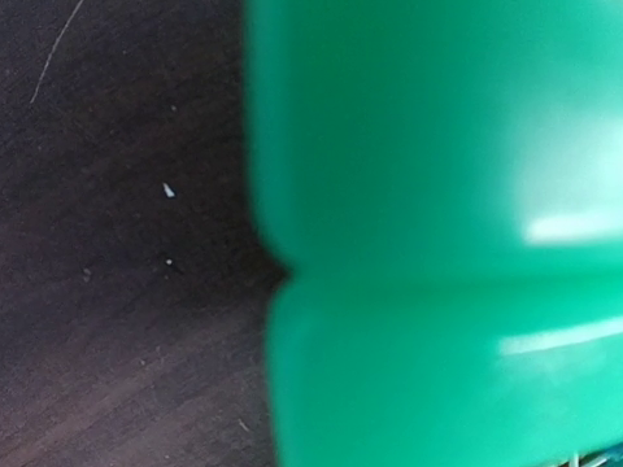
**Question:** Say how far point (157,169) is from point (7,160). Use centimetres.
**Answer:** ~5.3 centimeters

**Question:** Which has the larger distance to the camera, point (207,449) or point (157,169)?
**Answer:** point (207,449)

**Question:** Which is closer: point (7,160), point (160,423)?
**Answer:** point (7,160)

